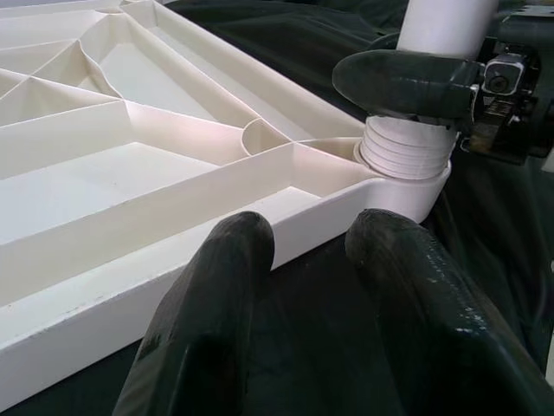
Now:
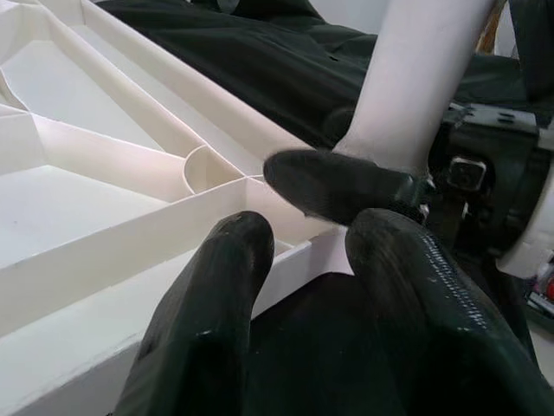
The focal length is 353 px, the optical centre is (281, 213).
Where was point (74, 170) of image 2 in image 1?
[155, 144]
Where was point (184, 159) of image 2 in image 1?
[242, 130]
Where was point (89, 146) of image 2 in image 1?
[166, 123]
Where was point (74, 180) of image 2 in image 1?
[155, 152]
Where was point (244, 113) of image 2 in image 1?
[292, 90]
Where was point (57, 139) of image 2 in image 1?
[142, 119]
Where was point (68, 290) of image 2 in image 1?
[157, 227]
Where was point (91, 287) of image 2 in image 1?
[172, 226]
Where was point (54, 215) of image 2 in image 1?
[142, 177]
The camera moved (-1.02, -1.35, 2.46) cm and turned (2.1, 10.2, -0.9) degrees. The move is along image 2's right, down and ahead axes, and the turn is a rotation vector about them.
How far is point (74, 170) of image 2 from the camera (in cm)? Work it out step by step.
Match in image 1: (155, 144)
Lens distortion: small
Corrected for the turn = (155, 144) rotated by (-2.1, -10.2, 0.9) degrees = (81, 149)
Shift in y = 149 − 170 = -21 px
Pixels from centre = 149 − 213 = -64 px
Depth = (focal length × move down − pixels from centre × move ahead) / shift = (353 × (-1.35) − (-64) × 2.46) / (-21) = (-476.55 − (-157.44)) / (-21) = -319.11 / (-21) = 15.2 cm
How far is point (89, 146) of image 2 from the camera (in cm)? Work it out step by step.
Match in image 1: (166, 123)
Lens distortion: small
Corrected for the turn = (166, 123) rotated by (-2.1, -10.2, 0.9) degrees = (94, 128)
Shift in y = 128 − 146 = -18 px
Pixels from centre = 128 − 213 = -85 px
Depth = (focal length × move down − pixels from centre × move ahead) / shift = (353 × (-1.35) − (-85) × 2.46) / (-18) = (-476.55 − (-209.1)) / (-18) = -267.45 / (-18) = 14.9 cm
